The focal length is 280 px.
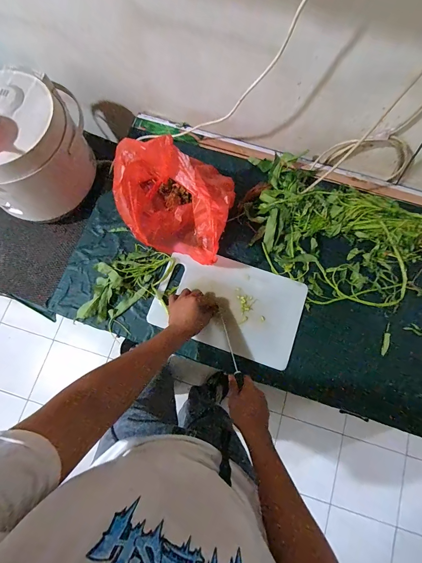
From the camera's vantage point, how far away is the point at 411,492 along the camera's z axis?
128.2 centimetres

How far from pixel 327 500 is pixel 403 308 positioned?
105.6 cm

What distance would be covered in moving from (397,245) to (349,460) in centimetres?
110.3

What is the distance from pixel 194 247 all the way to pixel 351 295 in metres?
0.426

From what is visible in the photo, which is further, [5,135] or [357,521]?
[357,521]

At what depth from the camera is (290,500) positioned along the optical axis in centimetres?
44.8

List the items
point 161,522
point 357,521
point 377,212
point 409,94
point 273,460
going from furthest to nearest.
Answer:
point 357,521
point 377,212
point 409,94
point 273,460
point 161,522

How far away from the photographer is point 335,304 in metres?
0.734

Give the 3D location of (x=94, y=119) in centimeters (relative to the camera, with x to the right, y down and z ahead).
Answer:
(-39.4, -54.4, 94.1)

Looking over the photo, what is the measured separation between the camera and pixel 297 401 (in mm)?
1352

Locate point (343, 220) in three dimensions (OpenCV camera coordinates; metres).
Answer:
(0.347, -0.158, 0.729)

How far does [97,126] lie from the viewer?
3.159 ft

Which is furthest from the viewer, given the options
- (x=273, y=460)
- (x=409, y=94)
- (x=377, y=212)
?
(x=377, y=212)

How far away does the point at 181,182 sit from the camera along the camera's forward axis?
642 mm

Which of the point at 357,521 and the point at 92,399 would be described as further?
the point at 357,521

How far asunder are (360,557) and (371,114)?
1.724 meters

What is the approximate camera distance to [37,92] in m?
0.637

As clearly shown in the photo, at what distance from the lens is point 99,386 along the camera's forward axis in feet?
1.416

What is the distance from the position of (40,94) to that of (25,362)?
1368 millimetres

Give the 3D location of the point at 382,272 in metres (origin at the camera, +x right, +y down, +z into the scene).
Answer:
(0.456, -0.024, 0.743)

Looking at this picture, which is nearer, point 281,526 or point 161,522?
point 161,522

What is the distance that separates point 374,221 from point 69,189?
81.4 cm

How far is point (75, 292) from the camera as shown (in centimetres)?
72.4
